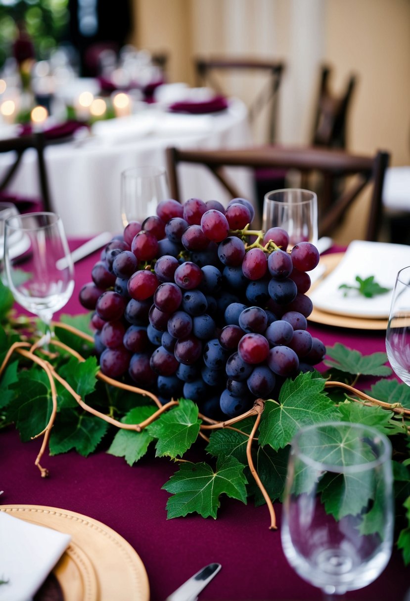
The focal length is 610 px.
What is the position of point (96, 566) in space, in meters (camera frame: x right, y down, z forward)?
(-0.10, 0.24, 0.54)

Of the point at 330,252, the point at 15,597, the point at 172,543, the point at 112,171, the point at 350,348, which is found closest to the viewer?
the point at 15,597

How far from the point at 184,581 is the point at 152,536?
7 cm

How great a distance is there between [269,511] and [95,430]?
248 millimetres

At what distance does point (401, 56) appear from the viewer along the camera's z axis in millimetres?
4008

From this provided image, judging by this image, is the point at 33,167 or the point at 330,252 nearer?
the point at 330,252

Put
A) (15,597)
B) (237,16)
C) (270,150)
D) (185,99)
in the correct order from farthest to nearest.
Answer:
1. (237,16)
2. (185,99)
3. (270,150)
4. (15,597)

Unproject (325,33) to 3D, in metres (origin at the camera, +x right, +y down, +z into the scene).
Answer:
(0.85, -1.89, 4.31)

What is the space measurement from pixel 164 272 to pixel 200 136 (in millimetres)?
1942

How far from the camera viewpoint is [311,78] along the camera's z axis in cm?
458

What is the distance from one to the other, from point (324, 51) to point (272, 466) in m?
4.35

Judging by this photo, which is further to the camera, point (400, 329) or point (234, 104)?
point (234, 104)

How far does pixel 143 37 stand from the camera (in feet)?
17.4

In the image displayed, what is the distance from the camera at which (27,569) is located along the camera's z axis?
1.73 feet

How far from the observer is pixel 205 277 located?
0.67 m

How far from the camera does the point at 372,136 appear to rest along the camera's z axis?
4.36 m

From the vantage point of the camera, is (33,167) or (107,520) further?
(33,167)

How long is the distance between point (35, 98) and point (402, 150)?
2.57 meters

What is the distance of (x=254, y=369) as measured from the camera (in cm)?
64

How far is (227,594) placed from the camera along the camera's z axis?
528 mm

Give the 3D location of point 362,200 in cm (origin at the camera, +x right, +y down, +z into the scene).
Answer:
(116, -73, 449)

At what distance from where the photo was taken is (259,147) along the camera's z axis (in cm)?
189

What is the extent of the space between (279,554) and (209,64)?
392cm
